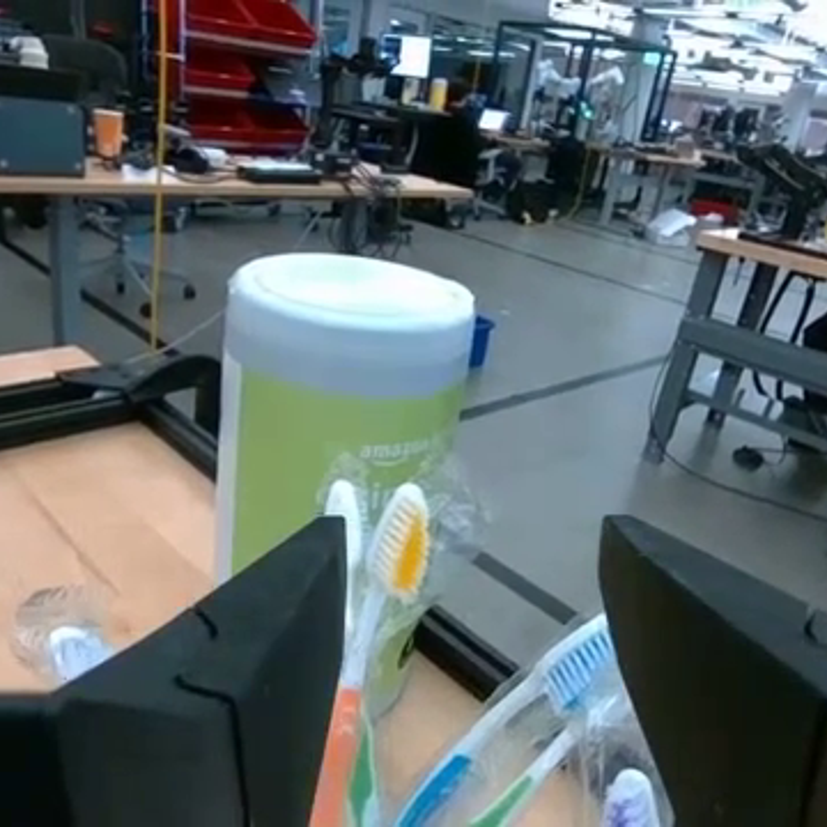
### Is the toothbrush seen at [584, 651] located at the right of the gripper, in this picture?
Yes

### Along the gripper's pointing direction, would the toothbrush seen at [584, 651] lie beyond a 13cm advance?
No

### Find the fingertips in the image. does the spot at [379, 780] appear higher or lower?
Lower

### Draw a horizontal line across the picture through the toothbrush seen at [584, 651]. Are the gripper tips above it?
Yes

